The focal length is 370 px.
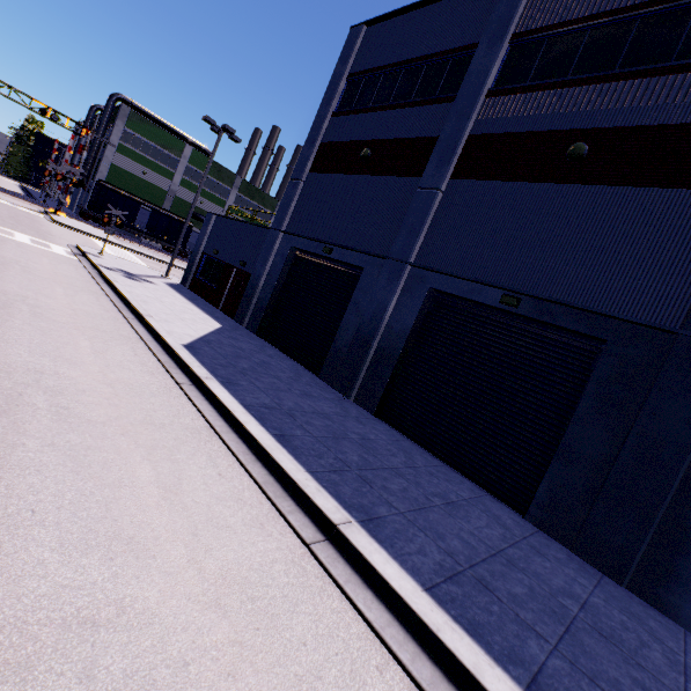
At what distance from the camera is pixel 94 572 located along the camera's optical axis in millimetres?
3373

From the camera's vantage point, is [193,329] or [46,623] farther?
[193,329]

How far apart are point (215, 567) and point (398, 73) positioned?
17.5m

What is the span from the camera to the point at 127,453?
17.1ft

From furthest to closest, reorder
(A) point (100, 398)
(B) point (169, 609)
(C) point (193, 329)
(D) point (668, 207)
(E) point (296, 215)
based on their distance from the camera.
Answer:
1. (E) point (296, 215)
2. (C) point (193, 329)
3. (D) point (668, 207)
4. (A) point (100, 398)
5. (B) point (169, 609)

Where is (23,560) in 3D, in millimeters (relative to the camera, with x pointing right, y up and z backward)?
(-2718, -1818, -3223)

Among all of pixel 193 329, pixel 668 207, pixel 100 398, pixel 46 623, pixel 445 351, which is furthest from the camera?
pixel 193 329

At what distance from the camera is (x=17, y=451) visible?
441 centimetres

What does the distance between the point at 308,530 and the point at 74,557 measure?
103 inches

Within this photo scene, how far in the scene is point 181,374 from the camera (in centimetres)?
882

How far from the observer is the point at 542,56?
419 inches

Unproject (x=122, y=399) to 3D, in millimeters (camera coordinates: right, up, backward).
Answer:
(-3924, -951, -6626)

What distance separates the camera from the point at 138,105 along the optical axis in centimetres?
4716

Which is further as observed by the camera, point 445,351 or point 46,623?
point 445,351

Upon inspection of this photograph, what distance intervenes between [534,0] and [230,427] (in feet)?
49.4

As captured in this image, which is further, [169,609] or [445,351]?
[445,351]

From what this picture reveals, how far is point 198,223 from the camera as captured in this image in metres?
56.0

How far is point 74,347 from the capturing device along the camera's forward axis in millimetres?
7976

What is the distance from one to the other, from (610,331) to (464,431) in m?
4.24

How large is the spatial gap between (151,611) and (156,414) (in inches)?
154

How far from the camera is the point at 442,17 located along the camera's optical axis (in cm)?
1356

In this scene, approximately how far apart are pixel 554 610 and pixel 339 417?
19.7 feet

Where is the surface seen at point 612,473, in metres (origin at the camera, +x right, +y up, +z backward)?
(5.37, -2.57, -7.34)
